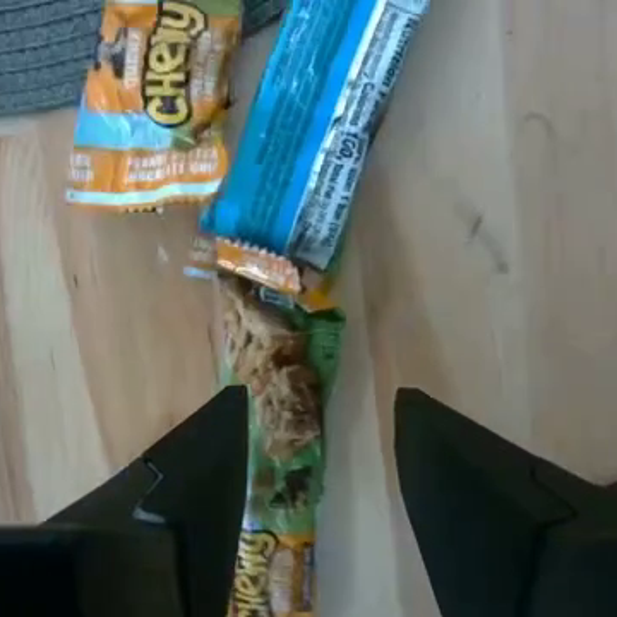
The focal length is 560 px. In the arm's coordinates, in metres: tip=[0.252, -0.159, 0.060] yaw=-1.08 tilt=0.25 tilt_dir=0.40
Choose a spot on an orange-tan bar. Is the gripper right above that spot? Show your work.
Orange-tan bar: at (146, 95)
Going straight down, the gripper lands at: (303, 365)
Gap right in the image ≈ -0.040 m
Gap up in the image ≈ 0.070 m
Image right, in the arm's axes = (cos(yaw), sin(yaw)) = (cos(-1.08), sin(-1.08)) = (0.471, -0.882)
Image up, in the arm's axes = (-sin(yaw), cos(yaw)) = (0.882, 0.471)
Move = gap right · image right + gap up · image up = -0.040 · (0.471, -0.882) + 0.070 · (0.882, 0.471) = (0.043, 0.068) m
Target = tip + move = (0.252, -0.159) + (0.043, 0.068) = (0.295, -0.091) m
Distance to move = √(0.043² + 0.068²) = 0.080 m
Lined up (within 0.02 m)? 0.080 ≥ 0.02, so no
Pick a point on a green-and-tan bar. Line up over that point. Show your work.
Green-and-tan bar: at (278, 412)
Going straight down, the gripper lands at: (303, 365)
Gap right in the image ≈ -0.008 m
Gap up in the image ≈ -0.013 m
Image right, in the arm's axes = (cos(yaw), sin(yaw)) = (cos(-1.08), sin(-1.08)) = (0.471, -0.882)
Image up, in the arm's axes = (-sin(yaw), cos(yaw)) = (0.882, 0.471)
Move = gap right · image right + gap up · image up = -0.008 · (0.471, -0.882) + (-0.013) · (0.882, 0.471) = (-0.015, 0.001) m
Target = tip + move = (0.252, -0.159) + (-0.015, 0.001) = (0.237, -0.158) m
Distance to move = √((-0.015)² + 0.001²) = 0.015 m
Lined up already (within 0.02 m)? 0.015 < 0.02, so yes
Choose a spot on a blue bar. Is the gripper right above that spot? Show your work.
Blue bar: at (307, 127)
Going straight down, the gripper lands at: (303, 365)
Gap right in the image ≈ 0.000 m
Gap up in the image ≈ 0.064 m
Image right, in the arm's axes = (cos(yaw), sin(yaw)) = (cos(-1.08), sin(-1.08)) = (0.471, -0.882)
Image up, in the arm's axes = (-sin(yaw), cos(yaw)) = (0.882, 0.471)
Move = gap right · image right + gap up · image up = 0.000 · (0.471, -0.882) + 0.064 · (0.882, 0.471) = (0.056, 0.030) m
Target = tip + move = (0.252, -0.159) + (0.056, 0.030) = (0.308, -0.129) m
Distance to move = √(0.056² + 0.030²) = 0.064 m
Lined up (within 0.02 m)? 0.064 ≥ 0.02, so no
